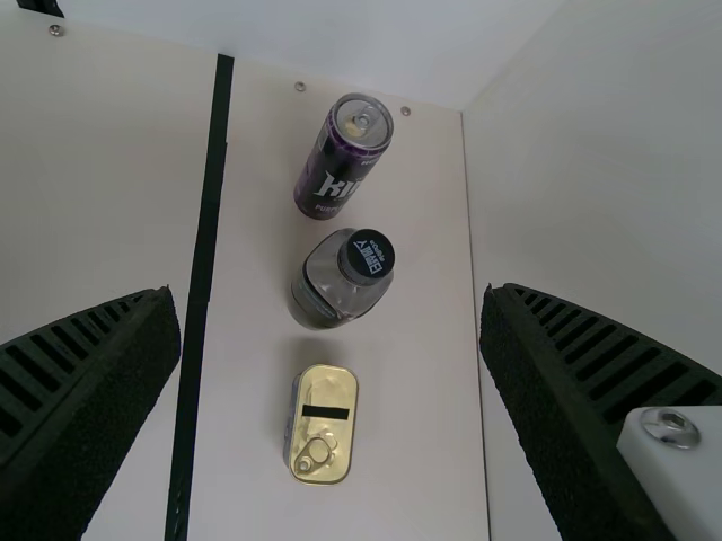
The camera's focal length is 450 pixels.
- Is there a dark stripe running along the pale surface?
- Yes, there is.
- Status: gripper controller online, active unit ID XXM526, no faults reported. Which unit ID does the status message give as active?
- XXM526
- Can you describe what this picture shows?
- Seen from above between two dark ridged gripper fingers, a drink can, a clear bottle with a black cap and a flat gold tin stand in a row on a pale surface beside a dark stripe.
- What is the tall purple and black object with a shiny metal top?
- It is a drink can.
- What is the Euclidean distance between the surface at x=401, y=143 and the bottle at x=340, y=289 in cm? Round it. Answer in JSON.
- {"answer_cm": 29}
- How far back from the lens is the bottle at x=340, y=289 in cm? Round it. Answer in JSON.
- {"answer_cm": 34}
